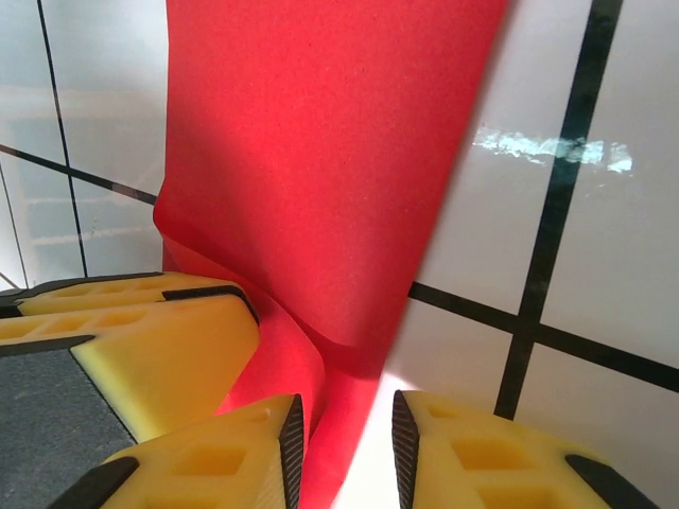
Q1. Tell me the distance from the viewpoint to point (140, 193).
A1. 15.3 centimeters from the camera.

Q2. point (259, 88) vs point (484, 187), which is further away
A2. point (259, 88)

Q3. Depth estimate for point (441, 404), please.
A3. Its depth is about 8.1 centimeters.

